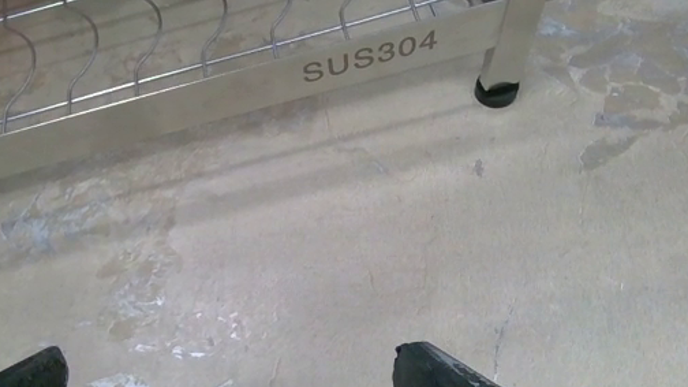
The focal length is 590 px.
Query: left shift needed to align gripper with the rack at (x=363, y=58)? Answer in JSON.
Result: {"result": false}
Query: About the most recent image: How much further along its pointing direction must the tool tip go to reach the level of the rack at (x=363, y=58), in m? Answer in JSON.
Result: {"result_m": 0.174}
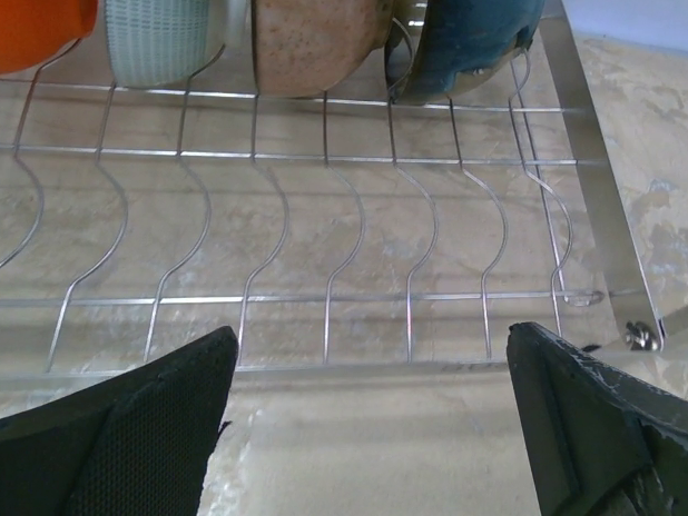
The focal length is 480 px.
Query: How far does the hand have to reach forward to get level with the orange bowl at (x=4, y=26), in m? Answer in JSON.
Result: {"result_m": 0.140}
